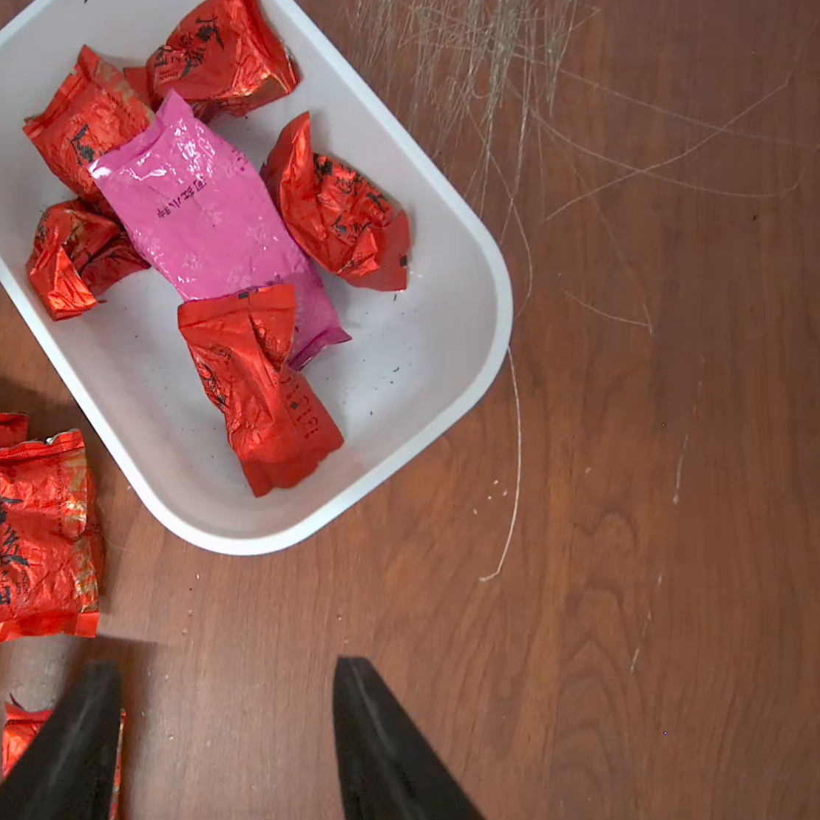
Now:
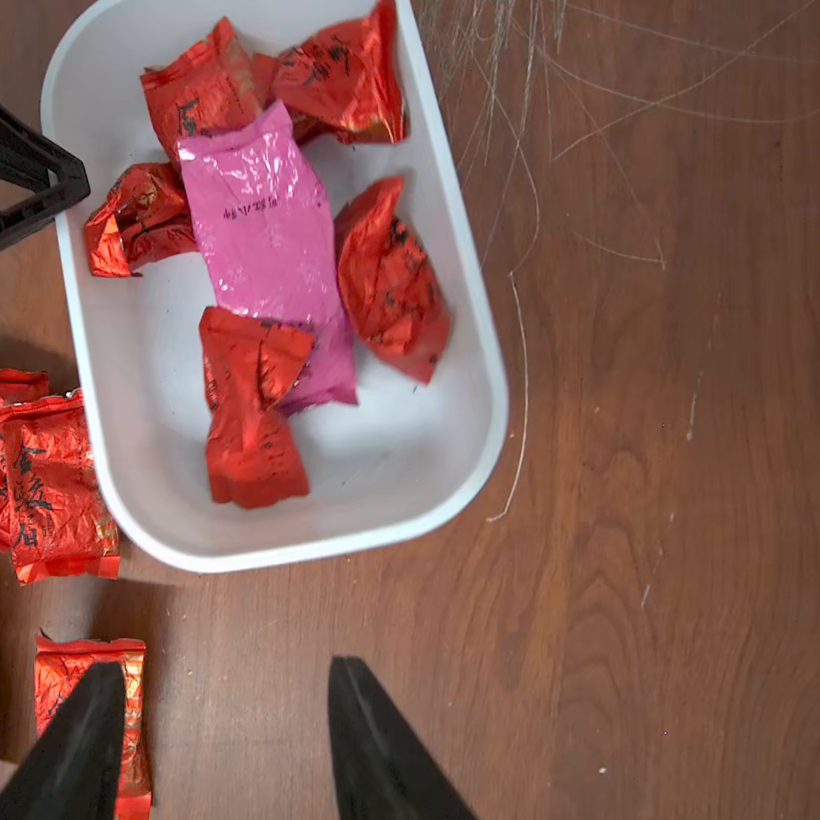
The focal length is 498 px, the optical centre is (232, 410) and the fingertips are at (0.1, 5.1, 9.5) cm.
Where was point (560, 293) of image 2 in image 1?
[552, 352]
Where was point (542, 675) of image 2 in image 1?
[534, 740]
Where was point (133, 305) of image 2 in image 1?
[102, 344]
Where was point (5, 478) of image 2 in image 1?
out of view
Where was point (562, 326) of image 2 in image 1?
[554, 386]
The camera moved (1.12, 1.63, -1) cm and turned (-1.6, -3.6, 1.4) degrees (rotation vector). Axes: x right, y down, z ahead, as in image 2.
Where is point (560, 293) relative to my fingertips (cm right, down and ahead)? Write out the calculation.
Match in image 1: (552, 352)
Lens distortion: small
Without the rotation = (552, 352) rotated by (1.6, 3.6, -1.4) degrees = (598, 326)
Disparity in x = 598 - 560 = 38 px
Pixels from centre = 598 - 232 = 366 px
Depth = (focal length × move right - pixels from centre × move ahead) / disparity = (498 × 1.12 - 366 × (-1)) / 38 = (557.76 - (-366)) / 38 = 923.76 / 38 = 24.3 cm
Right of the camera ≈ 16.1 cm
Down from the camera ≈ -5.3 cm
Offset = (right, down, depth) - fingertips = (16.1, -5.3, 24.3) - (0.1, 5.1, 9.5) = (16.0, -10.4, 14.8) cm
Would closing now pinch that exact spot? no
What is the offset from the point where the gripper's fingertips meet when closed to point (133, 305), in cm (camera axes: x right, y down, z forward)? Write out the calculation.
Match in image 1: (102, 344)
Lens distortion: small, but non-square pixels can throw off triangulation
Depth ≈ 26.9 cm
Right of the camera ≈ -5.3 cm
Down from the camera ≈ -5.3 cm
Offset = (right, down, depth) - fingertips = (-5.3, -5.3, 26.9) - (0.1, 5.1, 9.5) = (-5.4, -10.4, 17.4) cm
Would closing now pinch that exact spot? no
